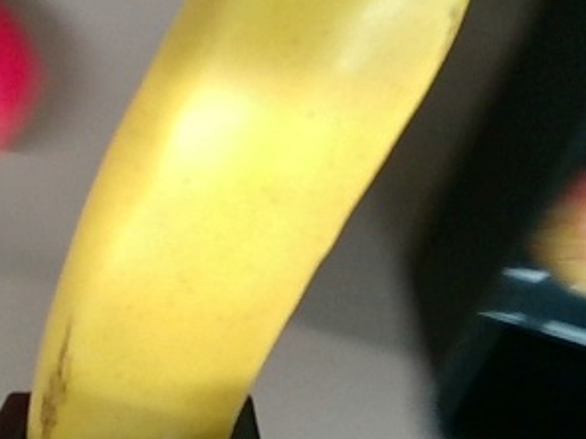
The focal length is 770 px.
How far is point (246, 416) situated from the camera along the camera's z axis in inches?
6.00

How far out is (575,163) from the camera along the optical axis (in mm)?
256

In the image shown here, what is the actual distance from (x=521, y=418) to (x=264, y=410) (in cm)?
15.5

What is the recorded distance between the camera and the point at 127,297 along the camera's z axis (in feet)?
0.35

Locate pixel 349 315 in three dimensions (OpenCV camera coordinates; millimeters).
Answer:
(27, 48, 401)

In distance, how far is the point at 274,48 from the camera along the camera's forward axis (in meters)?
0.10

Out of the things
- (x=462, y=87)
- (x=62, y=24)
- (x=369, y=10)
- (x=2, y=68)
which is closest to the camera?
(x=369, y=10)

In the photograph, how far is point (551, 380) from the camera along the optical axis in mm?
354

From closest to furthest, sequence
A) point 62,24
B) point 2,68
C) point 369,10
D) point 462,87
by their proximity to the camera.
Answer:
point 369,10
point 2,68
point 62,24
point 462,87

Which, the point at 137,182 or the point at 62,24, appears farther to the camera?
the point at 62,24

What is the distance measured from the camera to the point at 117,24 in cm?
32.4

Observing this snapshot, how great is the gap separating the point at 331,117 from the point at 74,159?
272 millimetres

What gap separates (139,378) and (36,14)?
0.25m

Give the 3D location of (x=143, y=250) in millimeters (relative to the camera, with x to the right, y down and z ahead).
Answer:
(-21, 4, 105)

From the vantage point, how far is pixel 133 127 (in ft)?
0.35

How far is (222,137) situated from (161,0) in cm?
24.0

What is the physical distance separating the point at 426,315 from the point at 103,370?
0.24 metres

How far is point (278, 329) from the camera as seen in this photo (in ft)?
0.39

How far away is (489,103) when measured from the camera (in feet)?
1.14

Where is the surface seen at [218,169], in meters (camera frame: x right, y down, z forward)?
(-0.010, -0.007, 0.102)

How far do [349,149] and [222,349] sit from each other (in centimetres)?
3.5

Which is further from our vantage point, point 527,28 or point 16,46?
point 527,28
